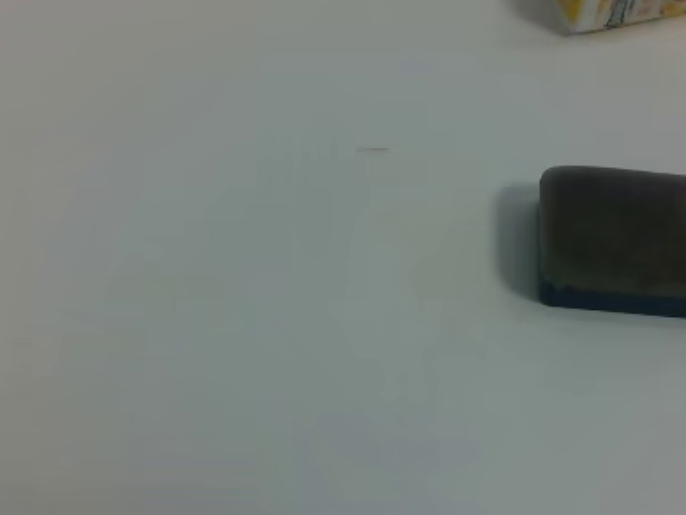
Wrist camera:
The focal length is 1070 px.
Q1. What's the z-distance of the surface at x=60, y=512 from the camera?
A1. 14.3 in

Q2. If I'm looking through this camera, how far away is the surface at x=586, y=55?
A2. 19.4 in

Q3. Depth check: is the surface at x=343, y=508 in front of the surface at x=22, y=163 from the camera's point of view?
A3. yes

Q4. Judging from the image, how far is the surface at x=346, y=385 from the surface at x=586, y=55?
A4. 8.0 in

Q5. Tell me how far into the scene the surface at x=395, y=470 sits, measured from the camera.
A5. 14.8 in

Q6. Tell me how far into the scene the surface at x=346, y=385 sits, measured from the camera.
A6. 15.5 in

Q7. The surface at x=226, y=413 — depth?
A7. 15.2 in

